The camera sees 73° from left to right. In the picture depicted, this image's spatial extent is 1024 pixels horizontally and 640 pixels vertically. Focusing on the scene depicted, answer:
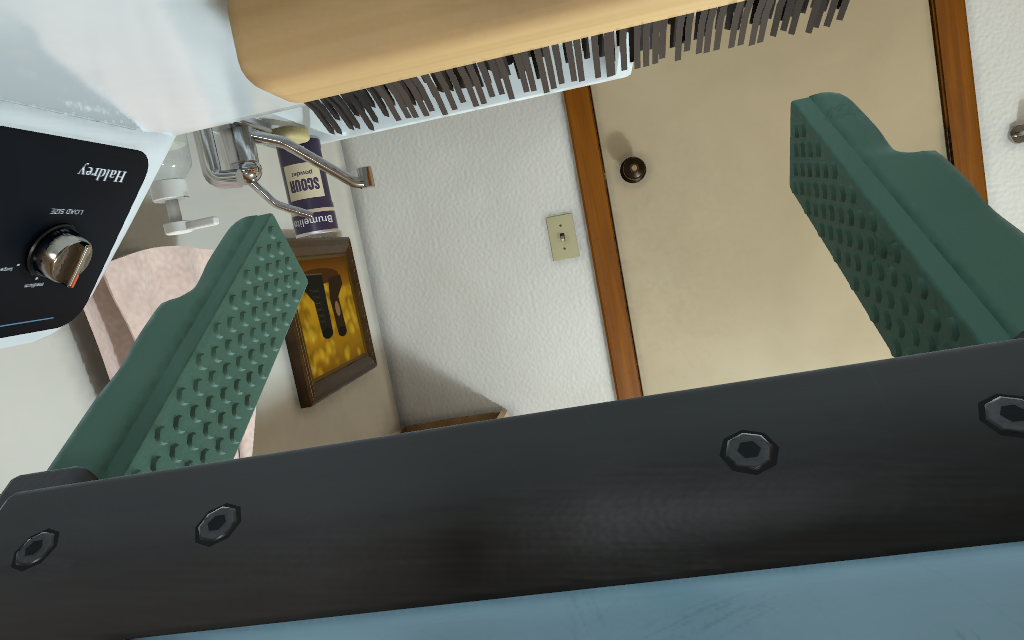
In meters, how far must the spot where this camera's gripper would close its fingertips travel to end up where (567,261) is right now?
1.649

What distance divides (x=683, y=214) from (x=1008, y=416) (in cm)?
175.4

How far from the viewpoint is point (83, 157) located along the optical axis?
0.474 metres

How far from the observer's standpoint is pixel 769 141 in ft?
5.562

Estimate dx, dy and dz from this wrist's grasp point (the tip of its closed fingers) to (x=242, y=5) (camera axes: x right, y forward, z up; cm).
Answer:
(-11.2, 12.8, 10.1)

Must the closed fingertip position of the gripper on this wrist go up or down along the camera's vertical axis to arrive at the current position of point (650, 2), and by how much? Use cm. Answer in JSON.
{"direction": "up", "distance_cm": 9.5}

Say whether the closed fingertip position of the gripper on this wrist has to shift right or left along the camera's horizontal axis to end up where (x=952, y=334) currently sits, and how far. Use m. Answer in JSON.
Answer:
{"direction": "right", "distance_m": 0.050}

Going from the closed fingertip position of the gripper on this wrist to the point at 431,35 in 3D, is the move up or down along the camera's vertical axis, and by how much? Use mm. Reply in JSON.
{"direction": "up", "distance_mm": 86}

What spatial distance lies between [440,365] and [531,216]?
1.541ft

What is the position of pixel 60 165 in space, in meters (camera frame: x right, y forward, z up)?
(-0.302, 0.459, 0.103)

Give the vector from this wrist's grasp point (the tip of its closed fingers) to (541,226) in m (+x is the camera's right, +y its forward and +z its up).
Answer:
(0.074, 1.634, 0.217)

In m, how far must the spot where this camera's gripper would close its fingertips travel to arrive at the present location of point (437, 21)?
0.153

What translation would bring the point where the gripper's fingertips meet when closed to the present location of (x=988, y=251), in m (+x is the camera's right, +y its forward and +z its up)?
(0.058, -0.062, -0.018)

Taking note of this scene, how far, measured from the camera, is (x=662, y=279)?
1.769m

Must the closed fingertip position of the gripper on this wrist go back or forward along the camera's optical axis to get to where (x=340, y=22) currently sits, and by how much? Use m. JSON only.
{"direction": "forward", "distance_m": 0.124}

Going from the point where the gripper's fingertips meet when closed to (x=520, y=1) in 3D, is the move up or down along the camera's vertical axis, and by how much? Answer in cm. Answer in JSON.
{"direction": "up", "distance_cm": 9.6}

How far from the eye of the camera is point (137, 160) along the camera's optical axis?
0.527 meters

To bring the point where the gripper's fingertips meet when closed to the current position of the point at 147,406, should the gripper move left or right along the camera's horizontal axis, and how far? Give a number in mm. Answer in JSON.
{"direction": "left", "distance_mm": 60}

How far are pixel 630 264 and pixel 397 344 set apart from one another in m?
0.660

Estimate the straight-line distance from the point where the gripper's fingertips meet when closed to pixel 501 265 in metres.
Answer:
1.664
